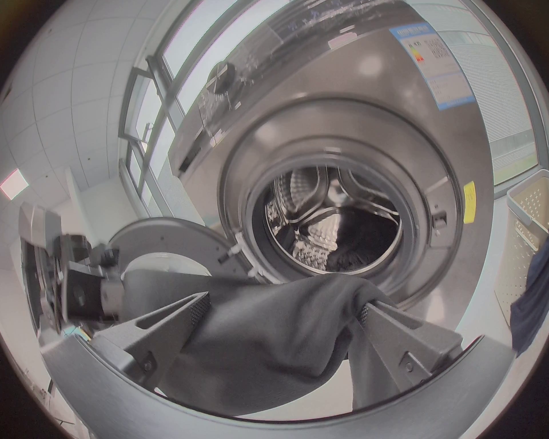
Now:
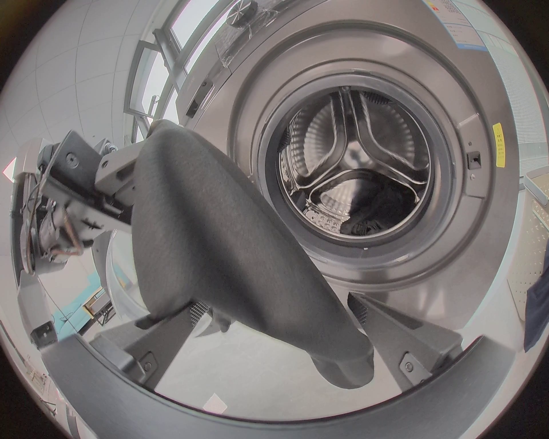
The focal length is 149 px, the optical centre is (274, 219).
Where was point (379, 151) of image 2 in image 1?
[361, 190]
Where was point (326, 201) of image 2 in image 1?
[314, 232]
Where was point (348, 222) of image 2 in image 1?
[334, 253]
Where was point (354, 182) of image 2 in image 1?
[338, 216]
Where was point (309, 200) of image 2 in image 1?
[297, 232]
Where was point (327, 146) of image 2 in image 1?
[312, 185]
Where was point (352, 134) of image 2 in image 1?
[334, 176]
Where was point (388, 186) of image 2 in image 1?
[370, 220]
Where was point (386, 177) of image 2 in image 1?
[368, 212]
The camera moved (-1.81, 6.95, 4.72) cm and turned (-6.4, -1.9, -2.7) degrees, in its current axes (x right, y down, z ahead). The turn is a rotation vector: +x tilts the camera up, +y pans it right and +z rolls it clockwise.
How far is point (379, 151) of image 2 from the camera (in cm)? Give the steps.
Match in image 1: (361, 190)
Lens distortion: too large to triangulate
Depth by eye ≈ 35.1 cm
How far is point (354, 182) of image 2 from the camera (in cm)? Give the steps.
Match in image 1: (338, 216)
Lens distortion: too large to triangulate
Depth by eye ≈ 45.6 cm
